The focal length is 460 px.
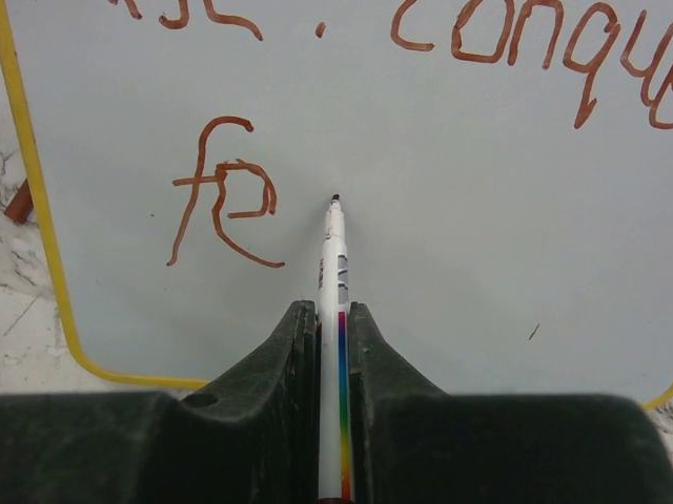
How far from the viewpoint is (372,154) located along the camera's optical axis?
19.2 centimetres

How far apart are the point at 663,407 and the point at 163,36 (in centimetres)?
37.1

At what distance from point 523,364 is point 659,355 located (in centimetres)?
7.6

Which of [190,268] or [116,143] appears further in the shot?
[190,268]

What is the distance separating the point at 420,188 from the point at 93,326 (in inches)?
6.99

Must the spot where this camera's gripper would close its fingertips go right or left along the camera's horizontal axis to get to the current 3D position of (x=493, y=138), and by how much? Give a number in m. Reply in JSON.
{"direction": "right", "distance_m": 0.067}

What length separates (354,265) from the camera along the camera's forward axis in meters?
0.219

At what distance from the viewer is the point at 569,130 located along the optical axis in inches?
7.37

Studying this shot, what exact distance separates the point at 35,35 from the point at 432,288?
0.194m

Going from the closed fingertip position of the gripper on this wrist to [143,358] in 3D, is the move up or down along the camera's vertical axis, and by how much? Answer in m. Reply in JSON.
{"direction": "down", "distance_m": 0.037}

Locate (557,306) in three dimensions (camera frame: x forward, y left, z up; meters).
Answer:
(0.229, -0.114, -0.028)

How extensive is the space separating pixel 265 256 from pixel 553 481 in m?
0.193

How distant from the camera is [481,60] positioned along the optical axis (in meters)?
0.174

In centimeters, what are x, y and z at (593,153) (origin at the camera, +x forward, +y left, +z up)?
(19.2, -11.1, 4.2)

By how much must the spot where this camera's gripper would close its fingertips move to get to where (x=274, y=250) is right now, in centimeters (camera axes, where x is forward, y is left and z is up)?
(6.6, 2.8, 2.1)

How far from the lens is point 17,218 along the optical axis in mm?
304

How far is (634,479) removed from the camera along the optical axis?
1.20 inches

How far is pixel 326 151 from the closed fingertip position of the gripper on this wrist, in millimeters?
76

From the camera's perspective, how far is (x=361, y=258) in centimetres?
21.7

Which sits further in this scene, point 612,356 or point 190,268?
point 612,356

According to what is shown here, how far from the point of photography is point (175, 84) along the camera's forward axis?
0.178m

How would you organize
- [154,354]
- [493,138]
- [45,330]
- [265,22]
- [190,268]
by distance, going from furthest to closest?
[45,330], [154,354], [190,268], [493,138], [265,22]

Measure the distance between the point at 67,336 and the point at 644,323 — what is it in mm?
302

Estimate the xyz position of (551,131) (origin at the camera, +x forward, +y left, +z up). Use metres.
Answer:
(0.188, -0.090, 0.051)

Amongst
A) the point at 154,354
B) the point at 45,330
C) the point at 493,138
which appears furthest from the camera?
the point at 45,330

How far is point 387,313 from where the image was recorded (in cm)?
23.2

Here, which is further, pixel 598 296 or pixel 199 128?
pixel 598 296
